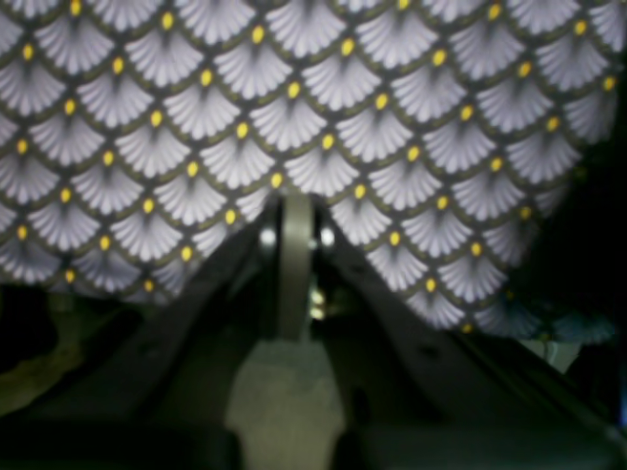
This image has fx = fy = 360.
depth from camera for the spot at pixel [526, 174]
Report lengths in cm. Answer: About 16.6 centimeters
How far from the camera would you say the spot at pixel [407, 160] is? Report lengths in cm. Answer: About 16.2 centimeters
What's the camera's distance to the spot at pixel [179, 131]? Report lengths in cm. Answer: About 15.5 centimeters
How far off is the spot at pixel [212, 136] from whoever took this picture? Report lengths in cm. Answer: About 15.6 centimeters
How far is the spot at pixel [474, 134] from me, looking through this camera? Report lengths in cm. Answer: About 16.2 centimeters
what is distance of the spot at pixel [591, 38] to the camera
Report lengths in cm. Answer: About 15.7 centimeters
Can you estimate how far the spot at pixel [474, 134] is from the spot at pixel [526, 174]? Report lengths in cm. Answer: About 3.0 centimeters
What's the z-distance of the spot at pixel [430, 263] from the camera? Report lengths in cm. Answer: About 17.1 centimeters
